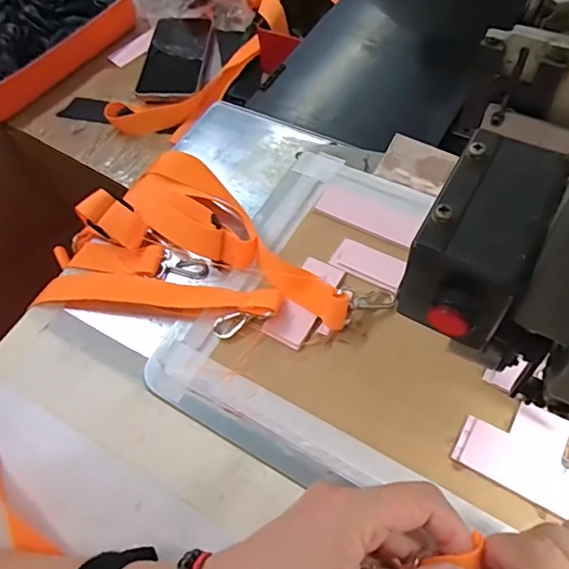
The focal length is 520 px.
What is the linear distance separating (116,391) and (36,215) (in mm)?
519

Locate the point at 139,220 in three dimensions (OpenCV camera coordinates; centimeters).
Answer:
(-11.3, -4.9, 39.8)

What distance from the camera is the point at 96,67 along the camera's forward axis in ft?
2.291

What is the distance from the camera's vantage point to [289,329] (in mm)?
359

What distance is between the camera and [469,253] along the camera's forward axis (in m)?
0.181

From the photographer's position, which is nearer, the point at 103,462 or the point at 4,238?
the point at 103,462

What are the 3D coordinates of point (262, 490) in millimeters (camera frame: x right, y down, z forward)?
(-14, 126, 315)

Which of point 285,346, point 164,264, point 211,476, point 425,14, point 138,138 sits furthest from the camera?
point 138,138

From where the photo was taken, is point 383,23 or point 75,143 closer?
point 383,23

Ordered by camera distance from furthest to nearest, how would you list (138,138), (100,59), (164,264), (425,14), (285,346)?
(100,59), (138,138), (425,14), (164,264), (285,346)

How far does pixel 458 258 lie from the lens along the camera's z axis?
0.181 metres

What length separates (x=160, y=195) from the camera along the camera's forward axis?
41.4 centimetres

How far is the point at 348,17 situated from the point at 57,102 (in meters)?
0.373

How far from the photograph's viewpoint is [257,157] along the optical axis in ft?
1.485

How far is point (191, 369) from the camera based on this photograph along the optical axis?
35.3 centimetres

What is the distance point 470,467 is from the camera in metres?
0.308

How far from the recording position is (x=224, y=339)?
1.188 feet

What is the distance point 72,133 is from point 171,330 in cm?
37.7

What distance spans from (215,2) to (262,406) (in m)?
0.569

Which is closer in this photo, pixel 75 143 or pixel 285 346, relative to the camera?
pixel 285 346

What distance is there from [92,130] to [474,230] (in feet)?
1.834

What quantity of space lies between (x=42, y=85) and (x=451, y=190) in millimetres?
634

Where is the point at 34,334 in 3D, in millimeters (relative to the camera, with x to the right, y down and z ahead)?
(-184, 37, 376)
